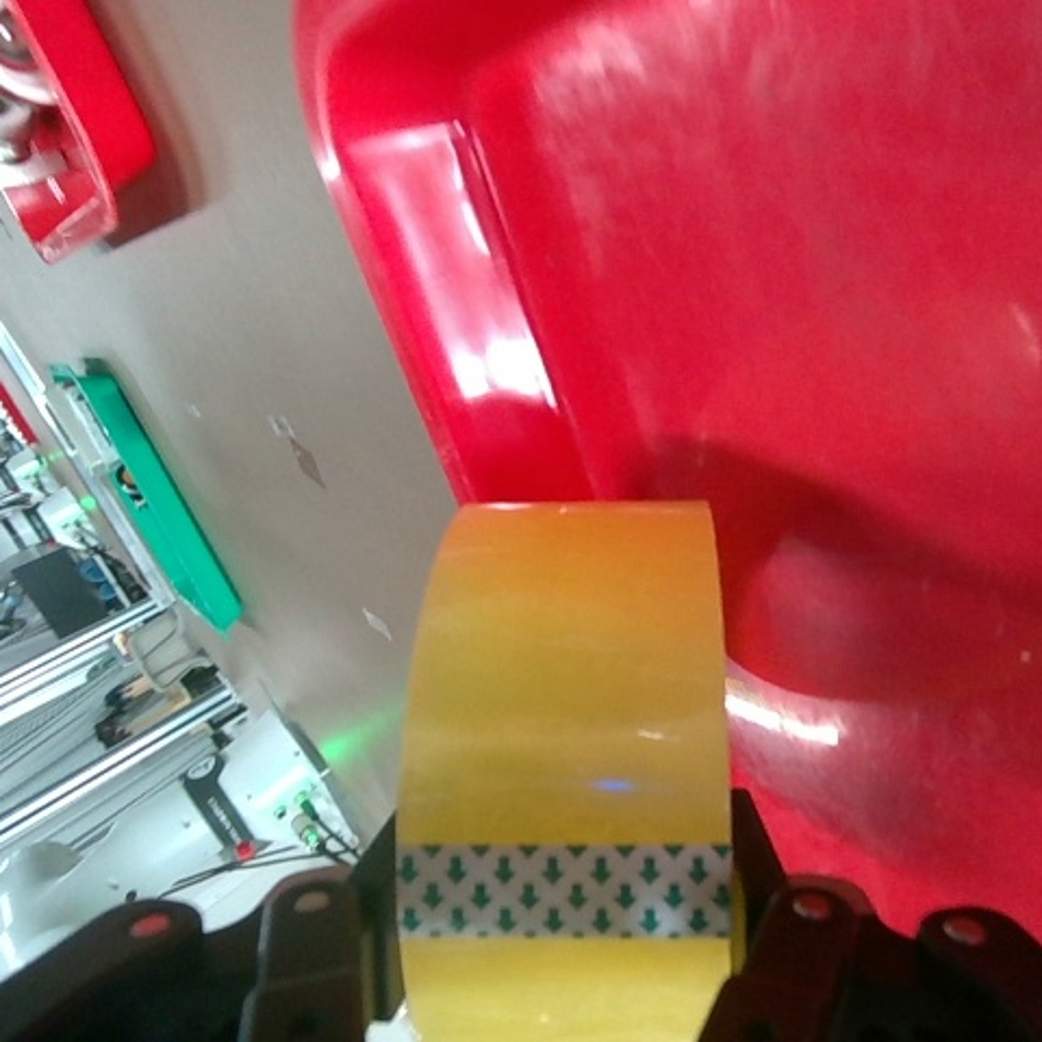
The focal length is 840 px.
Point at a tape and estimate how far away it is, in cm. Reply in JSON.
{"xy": [563, 719], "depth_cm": 12.8}
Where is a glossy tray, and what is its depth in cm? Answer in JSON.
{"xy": [986, 326], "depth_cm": 12.5}
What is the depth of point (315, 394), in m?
0.378
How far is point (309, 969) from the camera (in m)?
0.101
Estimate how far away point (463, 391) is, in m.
0.213
